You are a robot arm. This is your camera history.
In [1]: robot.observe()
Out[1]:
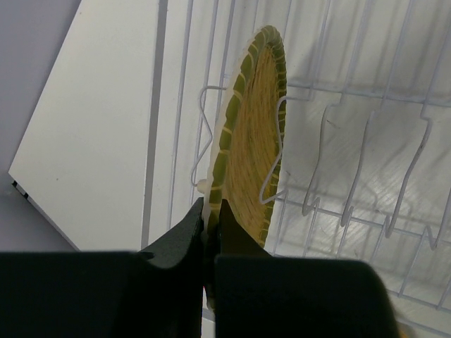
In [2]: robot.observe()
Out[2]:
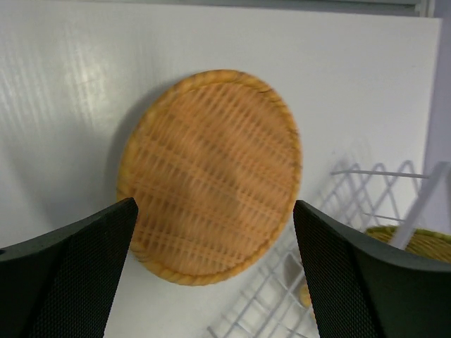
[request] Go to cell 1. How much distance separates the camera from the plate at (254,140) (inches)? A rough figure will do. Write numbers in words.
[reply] Eight inches.
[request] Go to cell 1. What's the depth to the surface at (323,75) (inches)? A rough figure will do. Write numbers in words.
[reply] Ten inches.
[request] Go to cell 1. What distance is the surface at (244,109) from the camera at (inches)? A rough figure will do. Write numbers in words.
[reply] Six inches.
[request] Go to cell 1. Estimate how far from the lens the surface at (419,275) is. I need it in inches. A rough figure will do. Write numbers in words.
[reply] Ten inches.
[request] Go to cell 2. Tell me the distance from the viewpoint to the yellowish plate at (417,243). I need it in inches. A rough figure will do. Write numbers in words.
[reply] Eleven inches.
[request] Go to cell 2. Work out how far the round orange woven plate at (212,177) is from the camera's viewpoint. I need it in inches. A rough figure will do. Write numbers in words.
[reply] Nine inches.
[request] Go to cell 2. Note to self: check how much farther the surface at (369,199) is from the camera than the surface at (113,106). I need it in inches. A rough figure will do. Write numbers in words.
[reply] Nine inches.
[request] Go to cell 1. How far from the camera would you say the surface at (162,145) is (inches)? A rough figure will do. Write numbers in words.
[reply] Thirteen inches.
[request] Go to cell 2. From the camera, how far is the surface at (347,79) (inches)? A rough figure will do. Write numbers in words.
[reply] Thirteen inches.
